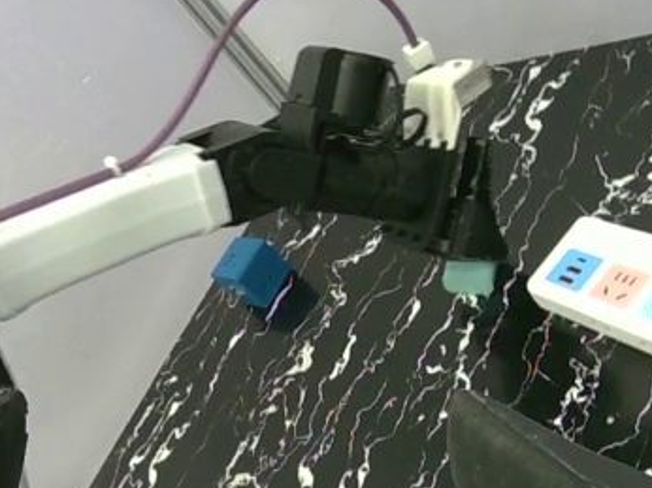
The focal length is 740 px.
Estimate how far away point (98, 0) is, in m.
0.919
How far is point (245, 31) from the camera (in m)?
1.027
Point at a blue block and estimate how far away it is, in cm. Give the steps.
Pixel: (249, 268)
Edges: (226, 251), (279, 290)
Size in pixels = √((279 - 226)² + (290 - 251)²) = 66 px
Physical size ≈ 7.8 cm
Distance = focal length × physical size / size in pixels = 740 × 7.8 / 66 = 87.5 cm
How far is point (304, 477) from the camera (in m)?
0.679
